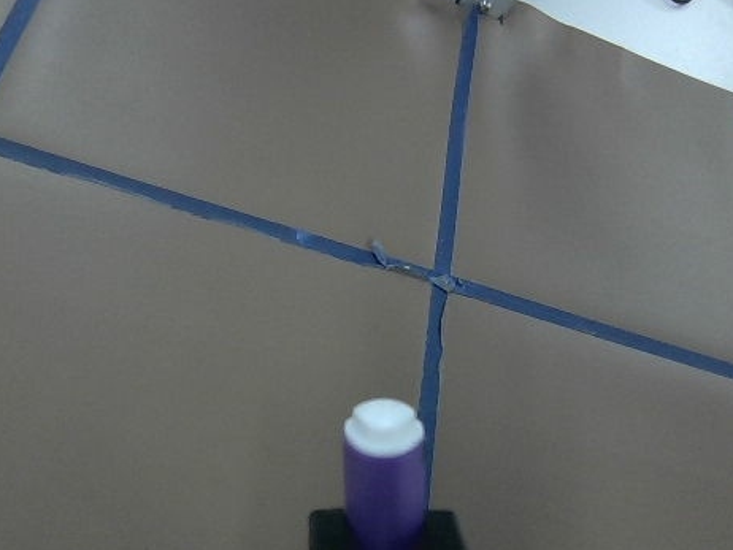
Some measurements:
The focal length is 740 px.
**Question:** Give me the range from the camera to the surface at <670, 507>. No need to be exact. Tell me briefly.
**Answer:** Approximately 382 mm.

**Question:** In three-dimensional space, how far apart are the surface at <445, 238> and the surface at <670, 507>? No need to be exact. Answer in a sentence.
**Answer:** That's roughly 180 mm.

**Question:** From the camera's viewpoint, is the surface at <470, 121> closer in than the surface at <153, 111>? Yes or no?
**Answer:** No

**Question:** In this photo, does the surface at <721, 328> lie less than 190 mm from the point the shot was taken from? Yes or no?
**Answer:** No

